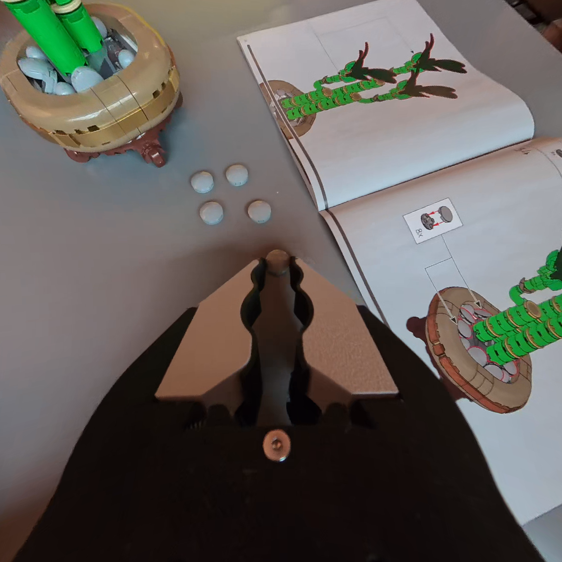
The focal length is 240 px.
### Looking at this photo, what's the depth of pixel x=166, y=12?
It's roughly 23.3 centimetres from the lens.

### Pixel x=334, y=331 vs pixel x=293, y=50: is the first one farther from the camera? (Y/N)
N.

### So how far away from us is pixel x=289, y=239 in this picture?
It's about 16.1 centimetres away.

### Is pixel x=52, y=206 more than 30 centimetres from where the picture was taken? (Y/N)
N.

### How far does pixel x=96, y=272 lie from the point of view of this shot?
About 15.7 centimetres.

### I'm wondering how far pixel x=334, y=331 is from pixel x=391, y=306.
~8.0 centimetres

